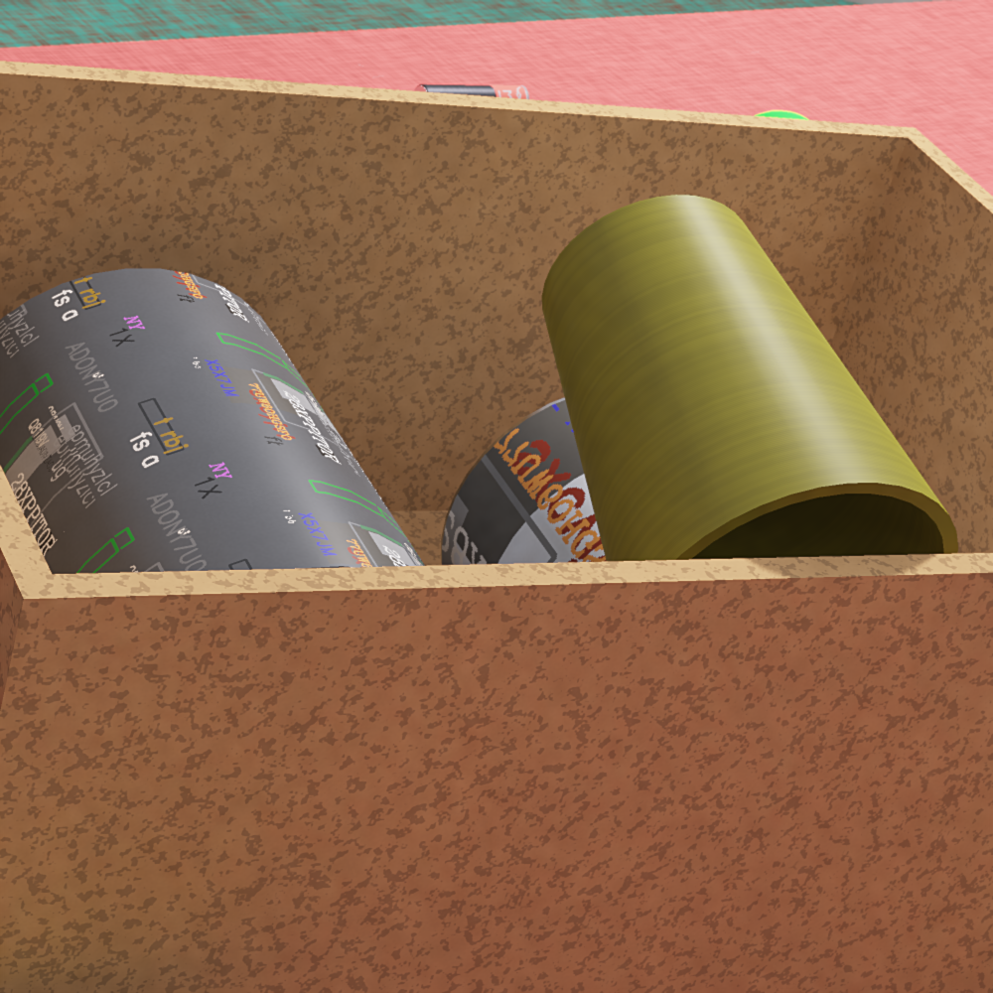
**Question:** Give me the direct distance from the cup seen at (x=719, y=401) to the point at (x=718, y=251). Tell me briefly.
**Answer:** Close to 0.045 m.

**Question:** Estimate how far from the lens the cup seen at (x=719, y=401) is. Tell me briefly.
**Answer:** It's 0.501 m away.

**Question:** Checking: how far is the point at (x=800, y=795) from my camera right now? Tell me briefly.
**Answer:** Close to 0.512 m.

